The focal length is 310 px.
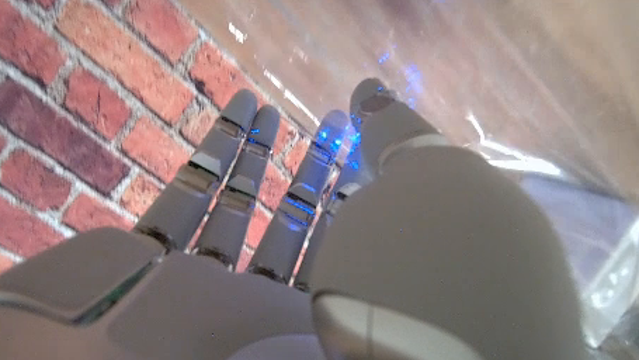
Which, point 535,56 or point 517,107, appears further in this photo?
point 517,107

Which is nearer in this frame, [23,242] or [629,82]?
[629,82]

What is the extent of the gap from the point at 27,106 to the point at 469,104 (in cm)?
50.8

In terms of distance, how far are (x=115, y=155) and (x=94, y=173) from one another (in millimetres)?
39

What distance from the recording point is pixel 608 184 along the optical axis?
150 millimetres

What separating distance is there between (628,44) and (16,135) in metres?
0.565

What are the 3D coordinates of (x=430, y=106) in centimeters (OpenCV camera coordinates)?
(6.5, -4.0, 19.7)

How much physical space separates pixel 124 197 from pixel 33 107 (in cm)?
15.4

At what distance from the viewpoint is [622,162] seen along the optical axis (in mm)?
135

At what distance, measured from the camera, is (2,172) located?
38.0cm

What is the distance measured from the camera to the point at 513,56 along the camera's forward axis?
0.128 metres

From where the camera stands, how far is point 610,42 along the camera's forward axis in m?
0.102

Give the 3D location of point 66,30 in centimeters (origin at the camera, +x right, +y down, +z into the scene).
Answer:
(-32.7, -17.8, 38.0)

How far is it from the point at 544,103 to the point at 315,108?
273 mm

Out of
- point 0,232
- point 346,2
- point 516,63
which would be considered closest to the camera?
point 516,63

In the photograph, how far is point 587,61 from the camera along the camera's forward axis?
0.111 metres

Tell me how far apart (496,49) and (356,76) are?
11.5cm

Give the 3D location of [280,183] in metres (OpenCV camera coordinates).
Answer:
(-0.071, 0.007, 0.541)

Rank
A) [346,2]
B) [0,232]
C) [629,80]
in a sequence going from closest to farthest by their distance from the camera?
1. [629,80]
2. [346,2]
3. [0,232]

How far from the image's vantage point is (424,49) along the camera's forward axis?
15.9 cm

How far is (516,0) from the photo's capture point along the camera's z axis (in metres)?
0.110

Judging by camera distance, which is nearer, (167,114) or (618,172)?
(618,172)

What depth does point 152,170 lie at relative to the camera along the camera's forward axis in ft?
1.490
